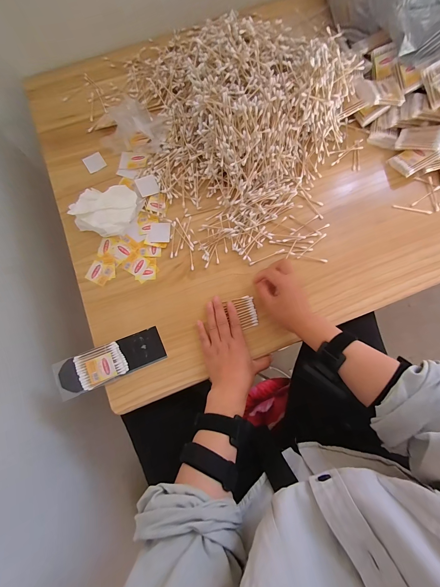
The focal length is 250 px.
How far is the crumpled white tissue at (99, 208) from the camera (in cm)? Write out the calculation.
Edge pixels: (67, 211), (138, 211)
Actual span ≈ 13.7 cm
Span in the image = 138 - 67 = 71 px
Depth = focal length * actual span / span in the image = 250 * 13.7 / 71 = 48.2 cm
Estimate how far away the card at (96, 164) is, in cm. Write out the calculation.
Edge pixels: (85, 167), (103, 158)
Actual span ≈ 4.1 cm
Span in the image = sqrt((103 - 85)^2 + (167 - 158)^2) = 20 px
Depth = focal length * actual span / span in the image = 250 * 4.1 / 20 = 51.2 cm
